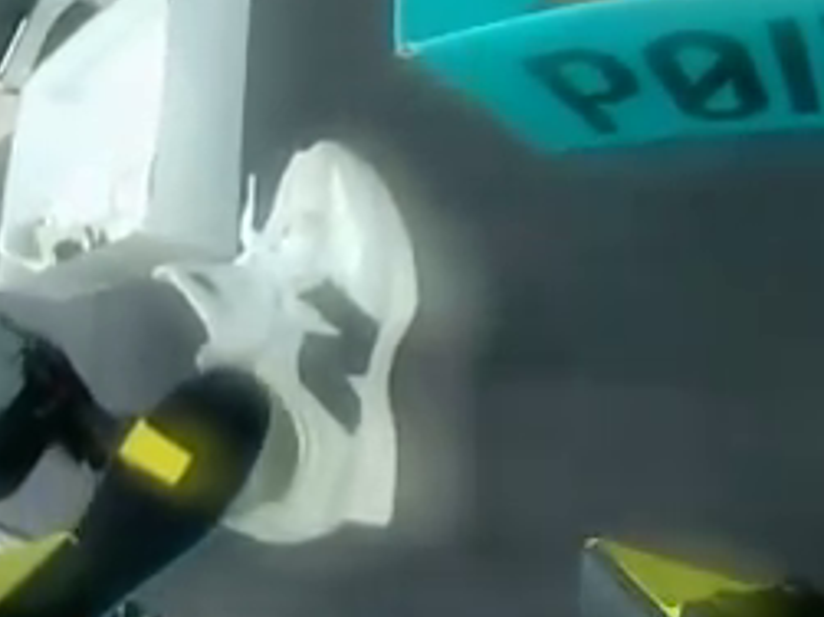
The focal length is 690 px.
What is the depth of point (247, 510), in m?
0.430
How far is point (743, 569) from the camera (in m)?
0.310
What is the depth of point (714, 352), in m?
0.342
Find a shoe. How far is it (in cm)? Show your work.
Pixel: (313, 310)
Endpoints: (270, 208), (360, 524)
Apparent span = √((360 − 270)² + (524 − 208)²) = 329 px
Actual span ≈ 23.4 cm
Depth = focal length × actual span / apparent span = 690 × 23.4 / 329 = 49.1 cm
